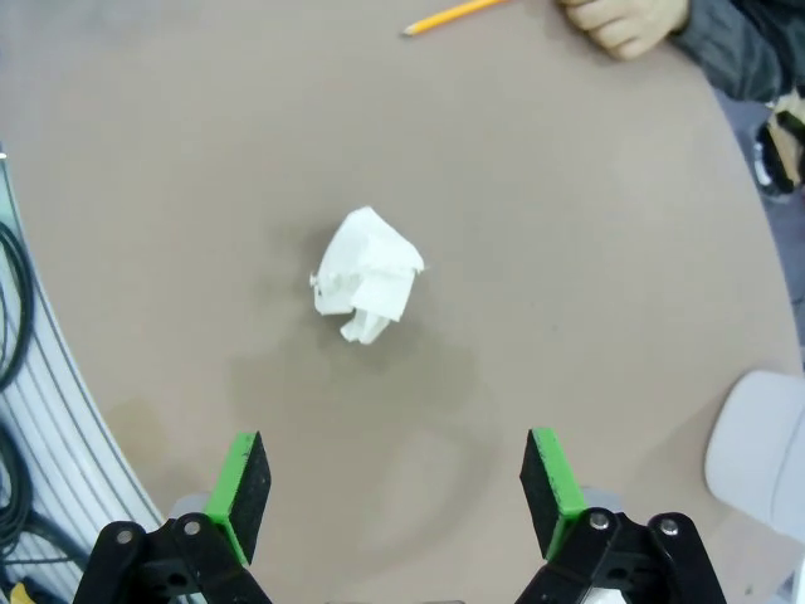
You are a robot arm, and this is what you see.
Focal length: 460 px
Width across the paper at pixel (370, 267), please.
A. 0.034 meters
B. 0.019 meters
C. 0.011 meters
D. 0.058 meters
D.
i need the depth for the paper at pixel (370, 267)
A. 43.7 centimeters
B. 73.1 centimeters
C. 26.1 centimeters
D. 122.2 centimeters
C.
